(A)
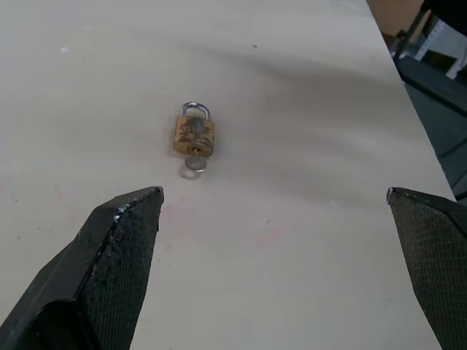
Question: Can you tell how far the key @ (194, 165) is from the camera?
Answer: 0.186 meters.

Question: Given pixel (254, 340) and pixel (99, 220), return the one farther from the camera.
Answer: Pixel (254, 340).

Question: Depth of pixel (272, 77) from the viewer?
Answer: 0.267 meters.

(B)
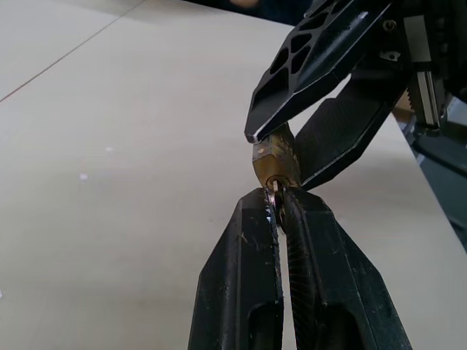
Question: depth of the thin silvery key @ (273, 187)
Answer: 0.099 meters.

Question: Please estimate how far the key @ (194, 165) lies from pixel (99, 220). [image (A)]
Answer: 0.112 meters.

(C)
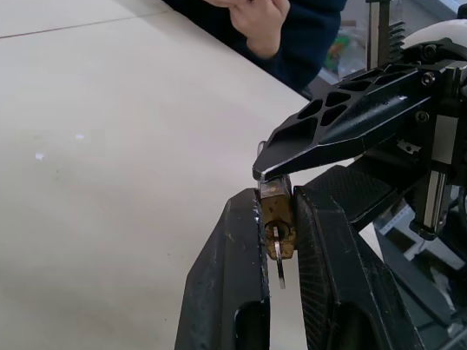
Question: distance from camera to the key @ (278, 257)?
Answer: 0.099 meters.

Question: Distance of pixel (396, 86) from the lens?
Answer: 0.112 meters.

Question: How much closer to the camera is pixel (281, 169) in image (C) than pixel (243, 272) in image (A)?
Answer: 0.054 meters.

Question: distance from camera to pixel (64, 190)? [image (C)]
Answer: 0.190 meters.

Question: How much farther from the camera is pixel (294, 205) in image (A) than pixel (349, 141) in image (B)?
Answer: 0.057 meters.

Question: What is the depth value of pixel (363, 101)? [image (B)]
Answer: 0.139 meters.

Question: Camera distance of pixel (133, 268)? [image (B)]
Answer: 0.183 meters.

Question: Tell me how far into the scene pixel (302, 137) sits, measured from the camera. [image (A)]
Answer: 0.223 meters.

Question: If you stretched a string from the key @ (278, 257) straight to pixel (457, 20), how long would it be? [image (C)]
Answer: 0.114 meters.

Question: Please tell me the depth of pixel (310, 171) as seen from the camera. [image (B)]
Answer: 0.119 meters.

